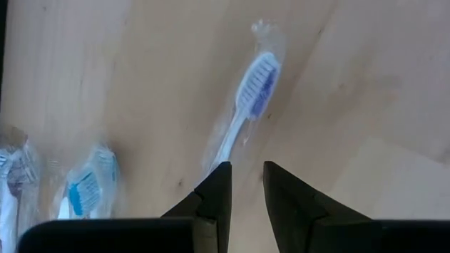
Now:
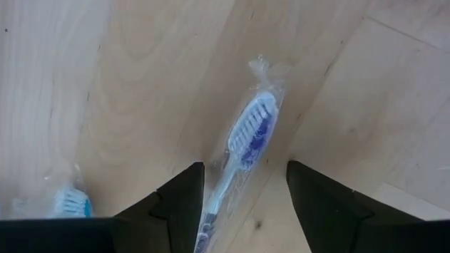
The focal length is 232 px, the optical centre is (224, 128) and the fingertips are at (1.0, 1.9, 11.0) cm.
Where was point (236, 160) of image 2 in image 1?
[245, 111]
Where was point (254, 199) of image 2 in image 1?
[260, 148]
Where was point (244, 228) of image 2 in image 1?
[250, 179]
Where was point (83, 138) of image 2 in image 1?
[110, 101]
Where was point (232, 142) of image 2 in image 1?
[241, 96]
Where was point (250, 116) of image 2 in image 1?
[256, 73]
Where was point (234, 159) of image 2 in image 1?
[243, 110]
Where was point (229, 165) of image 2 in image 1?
[239, 116]
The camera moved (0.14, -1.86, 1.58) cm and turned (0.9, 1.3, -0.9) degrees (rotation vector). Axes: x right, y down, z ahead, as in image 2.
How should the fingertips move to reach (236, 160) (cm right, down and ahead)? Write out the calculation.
In image 1: (245, 111)
Lens distortion: small
Without the rotation = (245, 111) rotated by (-0.9, -1.3, 0.9) degrees = (240, 115)
Shift in y = 115 - 160 = -45 px
Pixels from centre = 115 - 128 = -13 px
Depth = (focal length * move down - pixels from centre * move ahead) / shift = (232 * (-1.86) - (-13) * 1.58) / (-45) = (-431.52 - (-20.54)) / (-45) = -410.98 / (-45) = 9.1 cm
Right of the camera = (x - centre x) * depth / focal length = (236 - 224) * 9.1 / 232 = 0.5 cm
Down from the camera = (y - centre y) * depth / focal length = (160 - 128) * 9.1 / 232 = 1.3 cm
Offset = (right, down, depth) - fingertips = (0.5, 1.3, 9.1) - (1.0, 1.9, 11.0) = (-0.5, -0.6, -1.9) cm
Is that point where the fingertips would close? maybe
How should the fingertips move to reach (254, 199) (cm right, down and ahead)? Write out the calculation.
In image 1: (260, 148)
Lens distortion: small
Without the rotation = (260, 148) rotated by (-0.9, -1.3, 0.9) degrees = (254, 152)
Shift in y = 152 - 199 = -47 px
Pixels from centre = 152 - 128 = 24 px
Depth = (focal length * move down - pixels from centre * move ahead) / shift = (232 * (-1.86) - 24 * 1.58) / (-47) = (-431.52 - 37.92) / (-47) = -469.44 / (-47) = 10.0 cm
Right of the camera = (x - centre x) * depth / focal length = (254 - 224) * 10.0 / 232 = 1.3 cm
Down from the camera = (y - centre y) * depth / focal length = (199 - 128) * 10.0 / 232 = 3.1 cm
Offset = (right, down, depth) - fingertips = (1.3, 3.1, 10.0) - (1.0, 1.9, 11.0) = (0.3, 1.2, -1.0) cm
Is that point where the fingertips would close? yes
